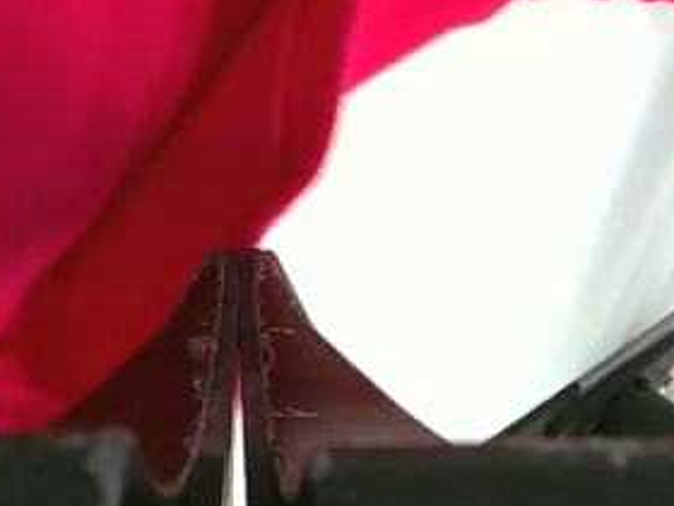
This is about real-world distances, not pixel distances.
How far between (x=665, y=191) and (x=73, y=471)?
0.515 meters

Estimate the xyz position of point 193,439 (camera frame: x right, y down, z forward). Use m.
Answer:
(-0.012, 0.015, 0.078)

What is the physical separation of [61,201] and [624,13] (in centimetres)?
25.7

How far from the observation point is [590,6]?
12.60 inches

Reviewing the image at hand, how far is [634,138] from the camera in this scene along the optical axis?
42.7 centimetres

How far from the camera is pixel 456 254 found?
1.133 feet

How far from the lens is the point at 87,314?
15.6 cm

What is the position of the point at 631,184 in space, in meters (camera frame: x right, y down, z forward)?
(0.139, -0.033, 0.459)

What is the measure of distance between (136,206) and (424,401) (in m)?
0.265

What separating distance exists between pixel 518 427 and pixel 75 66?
1.436 ft

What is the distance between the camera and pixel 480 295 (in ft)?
1.272

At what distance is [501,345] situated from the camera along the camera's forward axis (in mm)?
445

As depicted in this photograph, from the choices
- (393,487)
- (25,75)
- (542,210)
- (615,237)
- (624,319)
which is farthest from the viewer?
(624,319)

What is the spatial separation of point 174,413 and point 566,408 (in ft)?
1.732

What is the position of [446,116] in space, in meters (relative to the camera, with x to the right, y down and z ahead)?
(0.032, -0.041, 0.284)

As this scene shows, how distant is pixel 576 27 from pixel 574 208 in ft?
0.381

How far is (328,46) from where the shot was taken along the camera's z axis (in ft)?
0.513

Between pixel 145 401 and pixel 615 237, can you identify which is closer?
pixel 145 401

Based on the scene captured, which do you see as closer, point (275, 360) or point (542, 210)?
point (275, 360)

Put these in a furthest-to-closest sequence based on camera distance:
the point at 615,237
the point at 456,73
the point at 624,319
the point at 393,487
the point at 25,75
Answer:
the point at 624,319 > the point at 615,237 > the point at 456,73 > the point at 25,75 > the point at 393,487

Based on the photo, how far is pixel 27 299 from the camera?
0.507 ft

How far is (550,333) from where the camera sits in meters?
0.491

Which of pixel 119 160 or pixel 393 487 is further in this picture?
pixel 119 160
